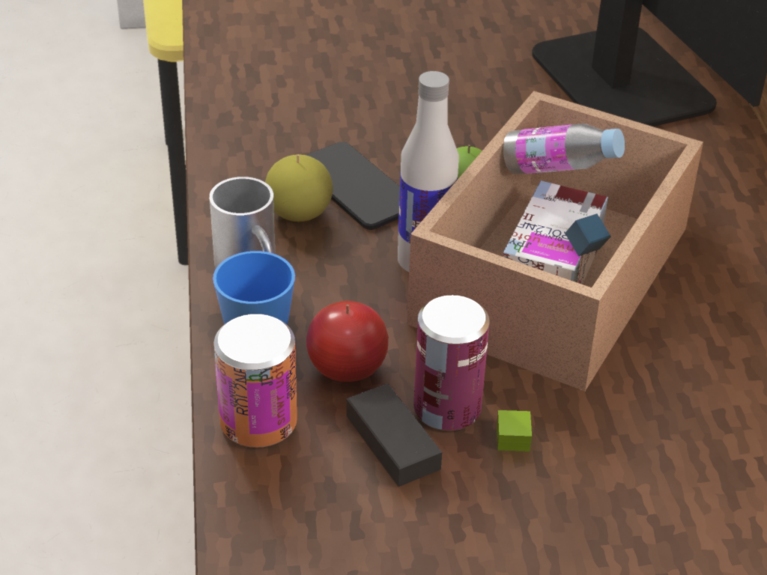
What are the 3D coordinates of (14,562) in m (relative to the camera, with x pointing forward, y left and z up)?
(2.076, 0.538, -0.402)

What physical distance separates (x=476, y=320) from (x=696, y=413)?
10.04 inches

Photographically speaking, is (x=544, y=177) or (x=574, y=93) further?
(x=574, y=93)

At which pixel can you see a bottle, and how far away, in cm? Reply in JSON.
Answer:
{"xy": [560, 148], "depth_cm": 148.8}

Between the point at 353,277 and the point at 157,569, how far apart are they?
742 mm

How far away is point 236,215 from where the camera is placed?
4.717 ft

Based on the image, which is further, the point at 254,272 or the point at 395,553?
the point at 254,272

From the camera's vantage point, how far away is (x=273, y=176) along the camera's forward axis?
157.6cm

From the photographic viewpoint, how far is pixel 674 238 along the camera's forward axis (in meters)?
1.573

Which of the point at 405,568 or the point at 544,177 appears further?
the point at 544,177

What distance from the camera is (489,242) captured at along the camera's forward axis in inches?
62.41

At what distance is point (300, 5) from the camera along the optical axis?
198.1cm

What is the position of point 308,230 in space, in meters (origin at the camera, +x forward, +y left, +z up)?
(1.599, 0.085, 0.064)

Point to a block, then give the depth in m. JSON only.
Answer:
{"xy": [514, 430], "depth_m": 1.341}

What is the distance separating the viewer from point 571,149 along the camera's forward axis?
1481mm

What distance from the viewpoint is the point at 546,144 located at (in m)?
1.497

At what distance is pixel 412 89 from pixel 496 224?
302mm

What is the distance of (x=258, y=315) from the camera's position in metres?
1.324

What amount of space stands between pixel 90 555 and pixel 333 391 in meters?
0.835
